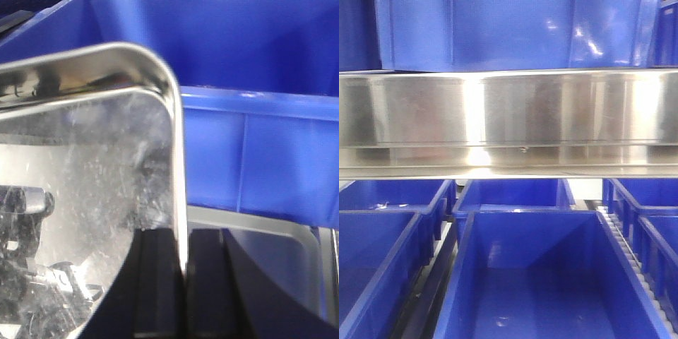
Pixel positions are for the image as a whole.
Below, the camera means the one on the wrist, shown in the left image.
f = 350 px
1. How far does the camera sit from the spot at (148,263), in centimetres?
9.6 cm.
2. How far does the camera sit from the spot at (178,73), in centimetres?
66.2 cm.
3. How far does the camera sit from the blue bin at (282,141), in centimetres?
32.6 cm.
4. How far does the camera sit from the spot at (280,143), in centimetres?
32.9 cm.
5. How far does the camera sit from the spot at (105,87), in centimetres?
18.6 cm.
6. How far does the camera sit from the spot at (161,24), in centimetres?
60.6 cm.
